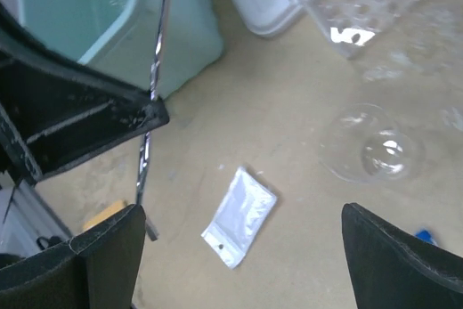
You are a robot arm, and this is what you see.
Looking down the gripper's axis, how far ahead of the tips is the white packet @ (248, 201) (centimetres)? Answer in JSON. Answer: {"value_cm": 14.8}
